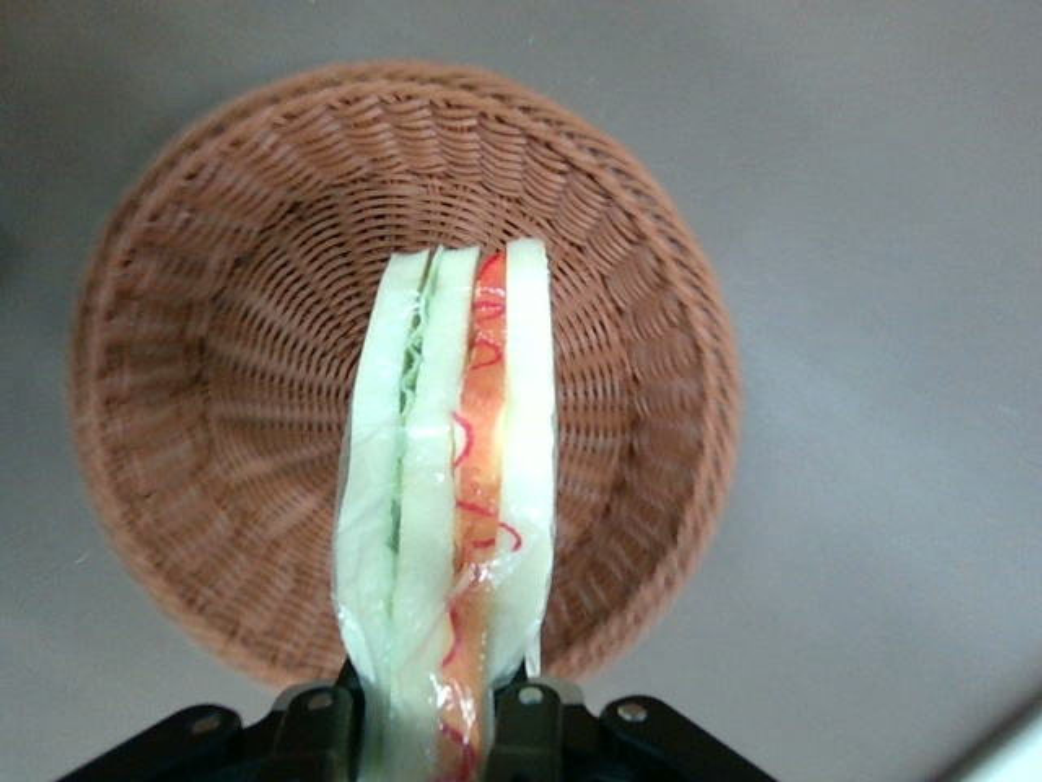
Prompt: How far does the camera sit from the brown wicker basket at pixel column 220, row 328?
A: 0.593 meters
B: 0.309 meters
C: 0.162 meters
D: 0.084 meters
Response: B

